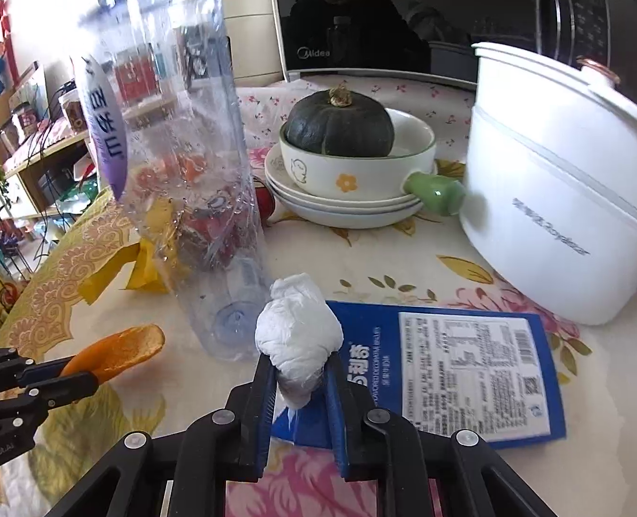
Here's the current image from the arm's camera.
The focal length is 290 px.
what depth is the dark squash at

22.4cm

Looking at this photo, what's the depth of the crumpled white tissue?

11.3cm

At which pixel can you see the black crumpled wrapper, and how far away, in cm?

no black crumpled wrapper in view

